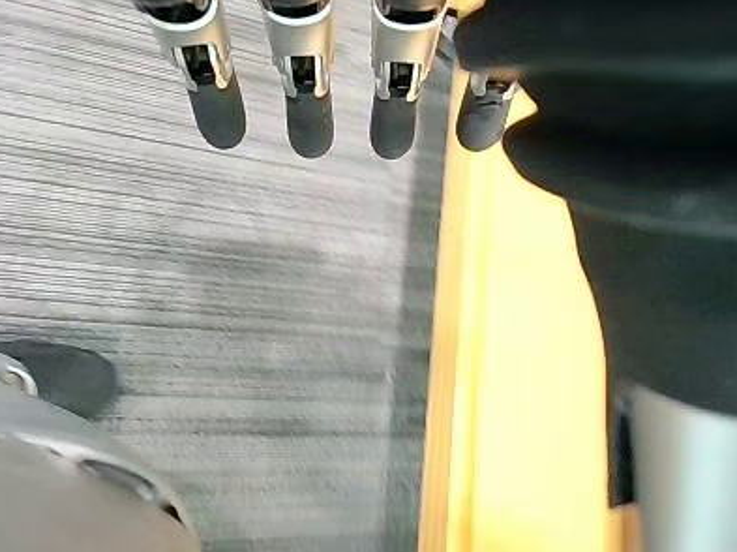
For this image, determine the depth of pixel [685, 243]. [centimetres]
5.2 centimetres
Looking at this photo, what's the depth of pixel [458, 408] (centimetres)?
45.9 centimetres
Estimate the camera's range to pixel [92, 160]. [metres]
0.532 metres
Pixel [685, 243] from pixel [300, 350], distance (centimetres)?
55.3 centimetres
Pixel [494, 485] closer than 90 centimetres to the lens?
yes
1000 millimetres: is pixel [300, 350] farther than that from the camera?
no
